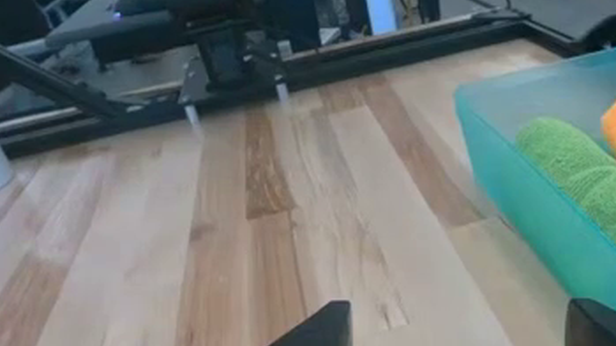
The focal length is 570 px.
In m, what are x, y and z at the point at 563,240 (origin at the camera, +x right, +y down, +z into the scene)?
(0.127, 0.033, 0.269)

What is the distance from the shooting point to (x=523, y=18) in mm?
730

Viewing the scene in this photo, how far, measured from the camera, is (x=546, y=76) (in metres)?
0.417

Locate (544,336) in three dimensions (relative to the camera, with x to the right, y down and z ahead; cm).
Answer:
(11.6, 8.0, 26.3)

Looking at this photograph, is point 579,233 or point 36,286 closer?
point 579,233

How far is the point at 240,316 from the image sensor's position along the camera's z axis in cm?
34.4

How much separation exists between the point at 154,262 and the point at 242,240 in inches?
2.53

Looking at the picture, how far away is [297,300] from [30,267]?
23.6 centimetres

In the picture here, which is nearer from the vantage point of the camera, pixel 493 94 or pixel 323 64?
pixel 493 94

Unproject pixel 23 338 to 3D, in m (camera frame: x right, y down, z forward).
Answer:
(-0.176, 0.104, 0.382)

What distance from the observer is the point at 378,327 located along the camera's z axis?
302 millimetres

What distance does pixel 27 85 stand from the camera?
0.717m

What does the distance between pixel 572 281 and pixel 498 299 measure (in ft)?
0.136

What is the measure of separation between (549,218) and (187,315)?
222 mm

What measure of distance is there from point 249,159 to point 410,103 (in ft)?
0.579

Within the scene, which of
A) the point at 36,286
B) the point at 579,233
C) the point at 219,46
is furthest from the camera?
the point at 219,46

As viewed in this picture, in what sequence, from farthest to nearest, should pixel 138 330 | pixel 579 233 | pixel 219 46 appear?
pixel 219 46 → pixel 138 330 → pixel 579 233

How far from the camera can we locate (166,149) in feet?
2.082

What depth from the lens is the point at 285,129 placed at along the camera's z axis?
0.610 meters

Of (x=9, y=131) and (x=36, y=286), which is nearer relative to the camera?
(x=36, y=286)

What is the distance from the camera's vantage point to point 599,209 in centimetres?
26.8

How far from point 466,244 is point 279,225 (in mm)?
146

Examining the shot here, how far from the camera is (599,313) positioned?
0.292ft
